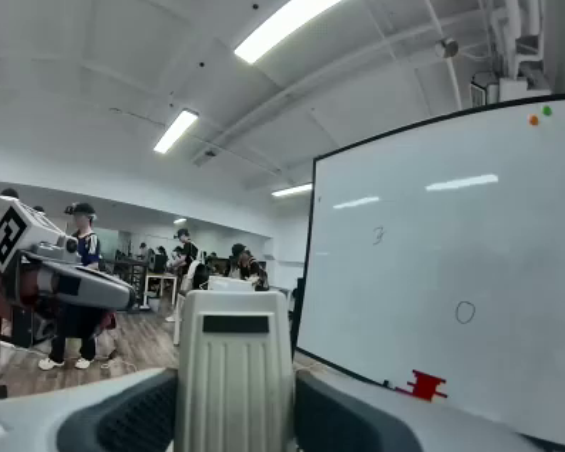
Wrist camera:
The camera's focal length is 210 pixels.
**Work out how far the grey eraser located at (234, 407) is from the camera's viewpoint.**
7cm, roughly.

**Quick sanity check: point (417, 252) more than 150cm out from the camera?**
no

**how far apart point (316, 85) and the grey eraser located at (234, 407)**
Estimated: 340cm.

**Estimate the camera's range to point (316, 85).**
Its depth is about 279cm.

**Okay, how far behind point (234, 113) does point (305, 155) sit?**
It's 105cm deeper.

